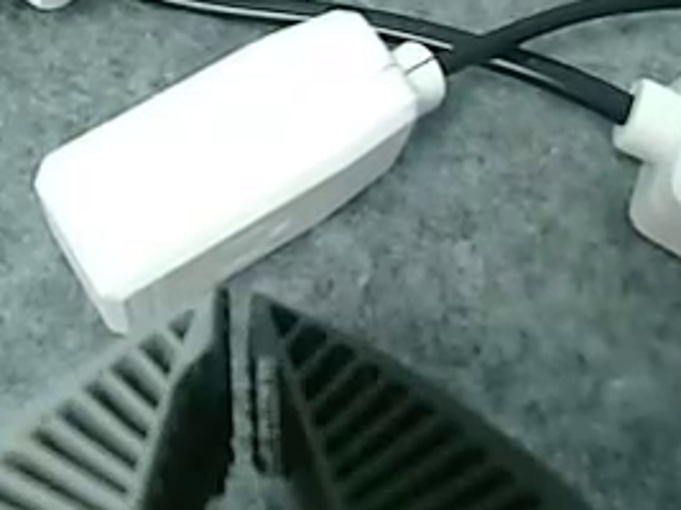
**Question:** Estimate the distance between the camera and point 485,215.
1: 4 cm
2: 7 cm
3: 2 cm
4: 15 cm
**Answer:** 4

**Question:** How far does the camera sit from point 52,467?
1: 10 cm
2: 15 cm
**Answer:** 1

**Question:** Tell me the distance between the camera and point 539,261.
1: 4 cm
2: 15 cm
3: 7 cm
**Answer:** 2

